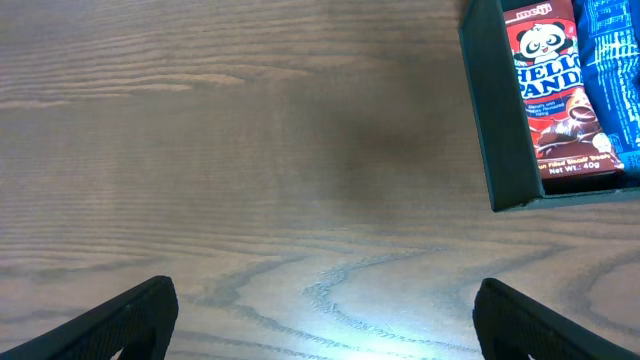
* **pixel (85,44) depth value (cm):** 38.8
* **pixel (20,170) camera distance (cm):** 36.9
* **pixel (81,187) observed depth (cm):** 35.1
* **point-to-point distance pixel (434,150)–pixel (81,187) (cm):** 37.1
* **camera-to-pixel (234,133) distance (cm):** 33.3
* **pixel (434,150) camera distance (cm):** 29.6
* **pixel (186,181) distance to camera (cm):** 33.1
